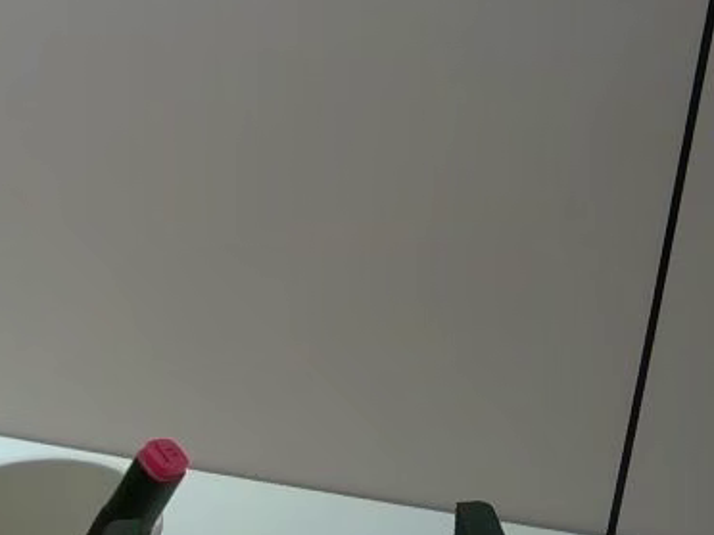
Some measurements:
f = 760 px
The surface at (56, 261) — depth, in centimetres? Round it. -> About 46 cm.
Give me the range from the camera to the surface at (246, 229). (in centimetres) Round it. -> Its depth is about 43 cm.
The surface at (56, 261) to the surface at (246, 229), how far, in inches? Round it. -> Around 5 in.
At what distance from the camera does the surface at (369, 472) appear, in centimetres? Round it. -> The camera is 47 cm from the surface at (369, 472).
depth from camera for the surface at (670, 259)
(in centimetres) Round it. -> Maybe 39 cm.
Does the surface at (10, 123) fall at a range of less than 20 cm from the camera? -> No
